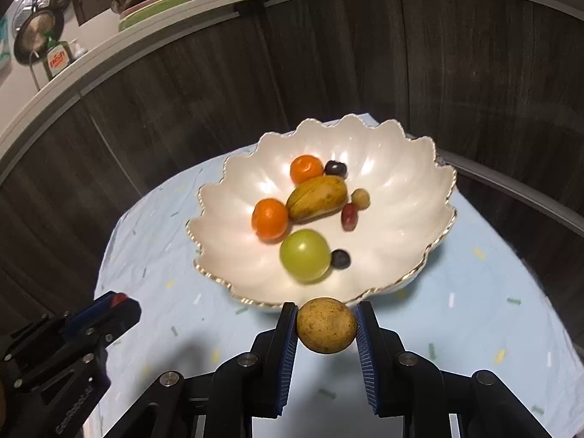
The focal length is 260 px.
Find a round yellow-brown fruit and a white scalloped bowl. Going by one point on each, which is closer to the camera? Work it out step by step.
Round yellow-brown fruit: pixel (325, 324), depth ≈ 10.1 cm
White scalloped bowl: pixel (408, 217), depth ≈ 27.6 cm
Compare the depths: 10.1 < 27.6
Closer to the camera: round yellow-brown fruit
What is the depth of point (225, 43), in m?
0.445
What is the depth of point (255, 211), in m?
0.281
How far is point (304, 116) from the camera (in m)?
0.638
